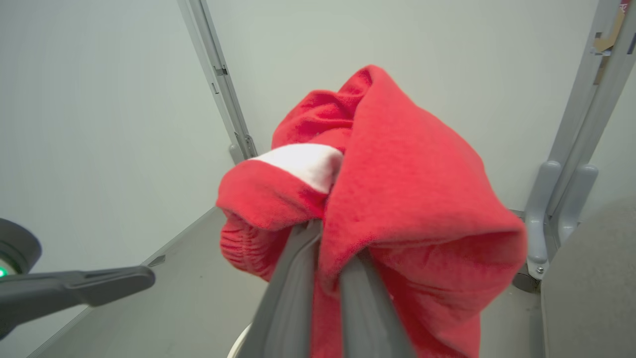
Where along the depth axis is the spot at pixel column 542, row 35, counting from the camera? It's about 44.7 centimeters away.
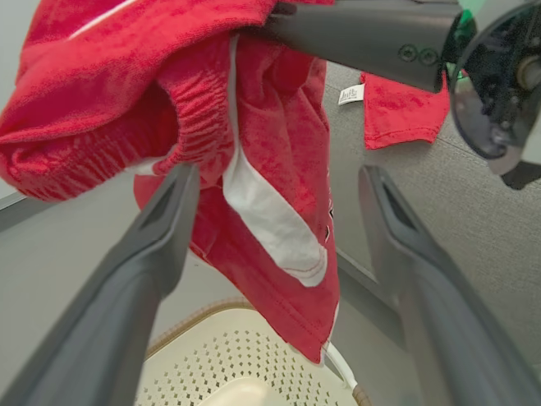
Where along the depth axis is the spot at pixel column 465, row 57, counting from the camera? It's about 10.3 centimeters away.
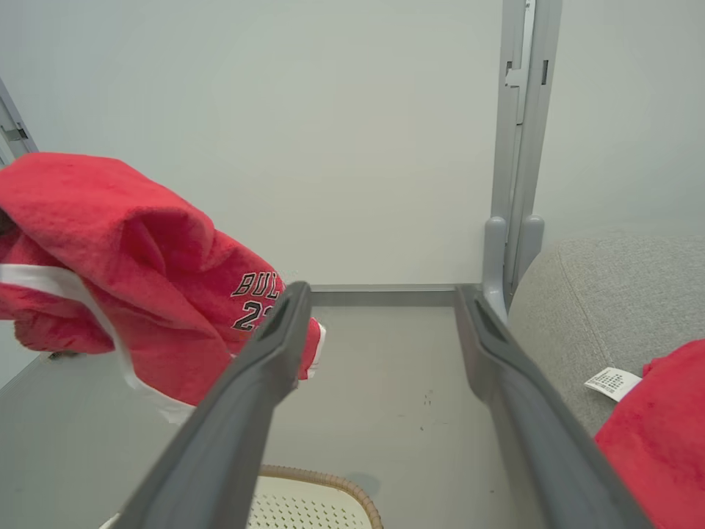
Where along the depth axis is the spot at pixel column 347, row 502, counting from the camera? It's about 39.2 centimeters away.
